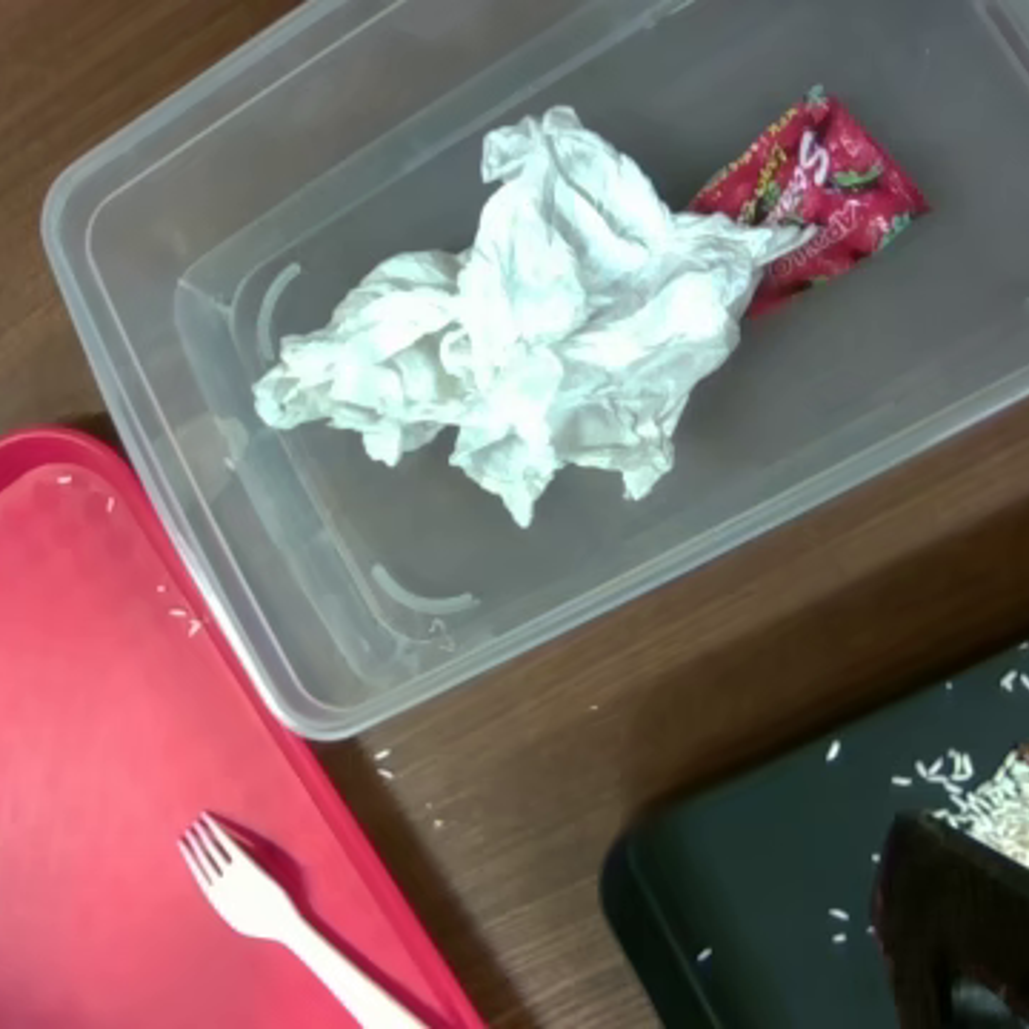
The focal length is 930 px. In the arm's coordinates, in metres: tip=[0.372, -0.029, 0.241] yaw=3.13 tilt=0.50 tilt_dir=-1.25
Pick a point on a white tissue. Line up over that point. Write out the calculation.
White tissue: at (541, 338)
Where the gripper would land: (552, 636)
Offset right in the image ≈ -0.002 m
Offset up in the image ≈ 0.101 m
Image right, in the arm's axes = (cos(yaw), sin(yaw)) = (cos(3.13), sin(3.13)) = (-1.000, 0.012)
Image up, in the arm's axes = (-sin(yaw), cos(yaw)) = (-0.012, -1.000)
Move = offset right · image right + offset up · image up = -0.002 · (-1.000, 0.012) + 0.101 · (-0.012, -1.000) = (0.001, -0.101) m
Goal = tip + move = (0.372, -0.029) + (0.001, -0.101) = (0.373, -0.130) m
Distance to move = √(0.001² + (-0.101)²) = 0.101 m
Lined up already (within 0.02 m)? 0.101 ≥ 0.02, so no
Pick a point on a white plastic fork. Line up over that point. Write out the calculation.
White plastic fork: at (244, 890)
Where the gripper would land: (552, 636)
Offset right in the image ≈ -0.117 m
Offset up in the image ≈ -0.099 m
Image right, in the arm's axes = (cos(yaw), sin(yaw)) = (cos(3.13), sin(3.13)) = (-1.000, 0.012)
Image up, in the arm's axes = (-sin(yaw), cos(yaw)) = (-0.012, -1.000)
Move = offset right · image right + offset up · image up = -0.117 · (-1.000, 0.012) + (-0.099) · (-0.012, -1.000) = (0.118, 0.098) m
Goal = tip + move = (0.372, -0.029) + (0.118, 0.098) = (0.490, 0.069) m
Distance to move = √(0.118² + 0.098²) = 0.153 m
Lined up already (within 0.02 m)? 0.153 ≥ 0.02, so no
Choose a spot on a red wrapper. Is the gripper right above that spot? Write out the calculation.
Red wrapper: at (816, 175)
Where the gripper would land: (552, 636)
Offset right in the image ≈ 0.088 m
Offset up in the image ≈ 0.157 m
Image right, in the arm's axes = (cos(yaw), sin(yaw)) = (cos(3.13), sin(3.13)) = (-1.000, 0.012)
Image up, in the arm's axes = (-sin(yaw), cos(yaw)) = (-0.012, -1.000)
Move = offset right · image right + offset up · image up = 0.088 · (-1.000, 0.012) + 0.157 · (-0.012, -1.000) = (-0.090, -0.156) m
Goal = tip + move = (0.372, -0.029) + (-0.090, -0.156) = (0.282, -0.185) m
Distance to move = √((-0.090)² + (-0.156)²) = 0.180 m
Lined up (within 0.02 m)? 0.180 ≥ 0.02, so no
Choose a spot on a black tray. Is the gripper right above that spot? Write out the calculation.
Black tray: at (733, 873)
Where the gripper would land: (552, 636)
Offset right in the image ≈ 0.064 m
Offset up in the image ≈ -0.081 m
Image right, in the arm's axes = (cos(yaw), sin(yaw)) = (cos(3.13), sin(3.13)) = (-1.000, 0.012)
Image up, in the arm's axes = (-sin(yaw), cos(yaw)) = (-0.012, -1.000)
Move = offset right · image right + offset up · image up = 0.064 · (-1.000, 0.012) + (-0.081) · (-0.012, -1.000) = (-0.063, 0.082) m
Goal = tip + move = (0.372, -0.029) + (-0.063, 0.082) = (0.309, 0.053) m
Distance to move = √((-0.063)² + 0.082²) = 0.103 m
Lined up (within 0.02 m)? 0.103 ≥ 0.02, so no
